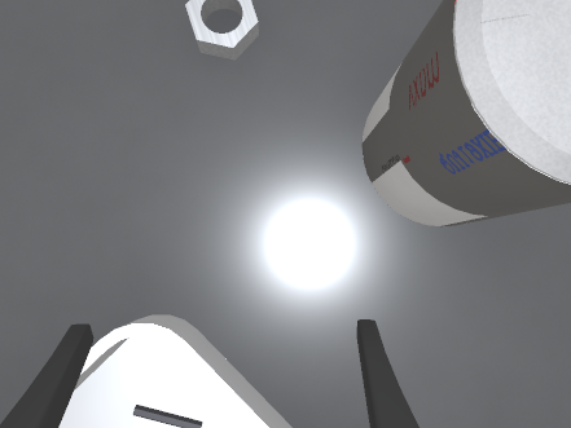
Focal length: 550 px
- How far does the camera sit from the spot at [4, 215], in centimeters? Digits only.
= 22.4
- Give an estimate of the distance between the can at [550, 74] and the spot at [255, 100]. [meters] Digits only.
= 0.140
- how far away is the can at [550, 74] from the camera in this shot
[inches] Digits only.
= 4.3
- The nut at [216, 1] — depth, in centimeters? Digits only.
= 22.7
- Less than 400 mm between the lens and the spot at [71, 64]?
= Yep.
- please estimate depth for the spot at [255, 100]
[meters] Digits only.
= 0.231
